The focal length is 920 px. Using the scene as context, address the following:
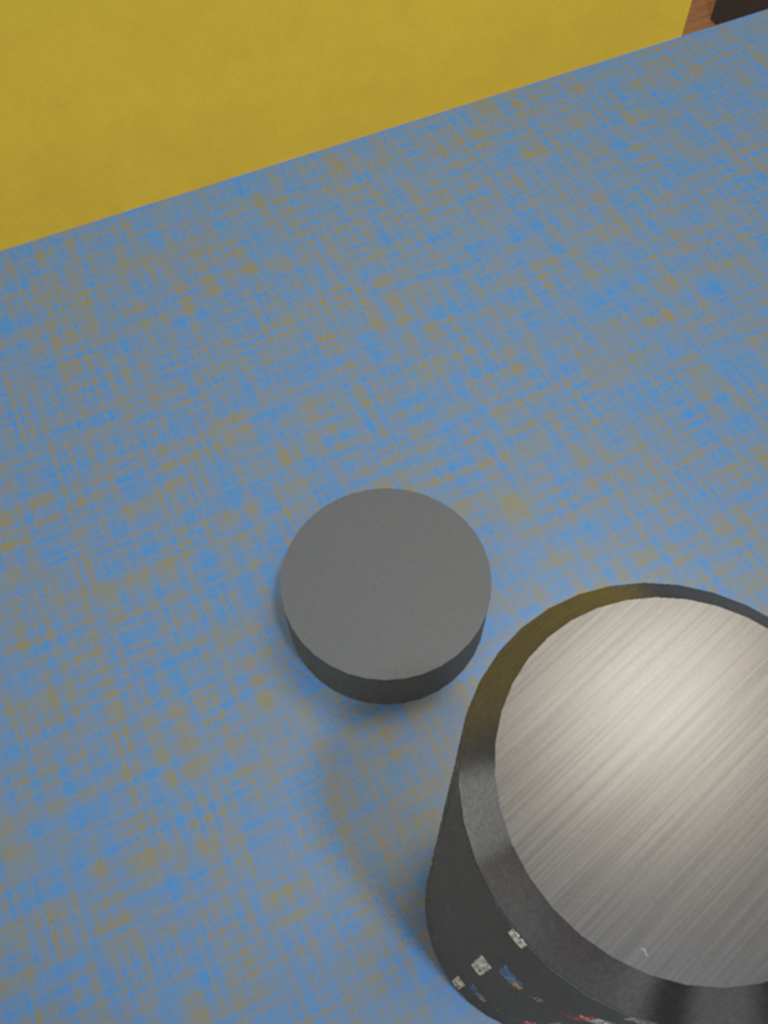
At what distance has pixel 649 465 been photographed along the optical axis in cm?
28.8

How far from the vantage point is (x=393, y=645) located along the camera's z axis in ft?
0.778

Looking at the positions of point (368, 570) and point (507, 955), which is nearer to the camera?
point (507, 955)

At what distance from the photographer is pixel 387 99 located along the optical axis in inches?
18.83

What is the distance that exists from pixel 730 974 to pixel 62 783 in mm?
188

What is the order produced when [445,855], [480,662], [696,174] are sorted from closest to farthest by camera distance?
1. [445,855]
2. [480,662]
3. [696,174]

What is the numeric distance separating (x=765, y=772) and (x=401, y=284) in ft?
0.810

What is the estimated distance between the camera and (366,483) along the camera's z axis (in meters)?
0.285

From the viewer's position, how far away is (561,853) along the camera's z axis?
104 mm

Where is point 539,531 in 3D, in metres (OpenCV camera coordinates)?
(0.047, 0.006, 0.276)

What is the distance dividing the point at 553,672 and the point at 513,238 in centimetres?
25.3

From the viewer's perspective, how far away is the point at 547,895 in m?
0.102

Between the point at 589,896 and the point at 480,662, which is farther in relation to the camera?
the point at 480,662

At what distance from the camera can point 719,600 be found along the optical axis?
121 millimetres

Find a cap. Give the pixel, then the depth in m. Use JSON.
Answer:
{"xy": [386, 595], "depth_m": 0.244}

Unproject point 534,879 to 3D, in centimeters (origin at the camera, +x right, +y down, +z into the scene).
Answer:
(1.7, 4.1, 10.3)

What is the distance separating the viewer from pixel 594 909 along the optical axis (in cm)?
10.1
